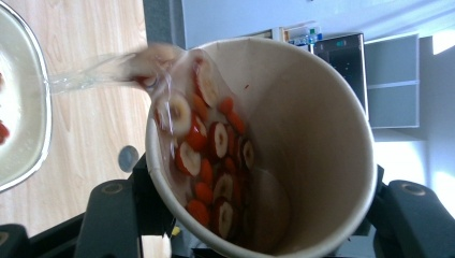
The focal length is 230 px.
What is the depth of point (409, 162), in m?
2.082
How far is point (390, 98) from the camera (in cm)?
182.5
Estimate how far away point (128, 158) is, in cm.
42.5
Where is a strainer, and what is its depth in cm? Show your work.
Location: (32, 108)
Opposite edges: (26, 23), (26, 178)
Size in pixels = 178 - 23 = 155 px
Physical size: about 11.8 cm
Distance from the camera = focal length * physical size / size in pixels = 230 * 11.8 / 155 = 17.5 cm
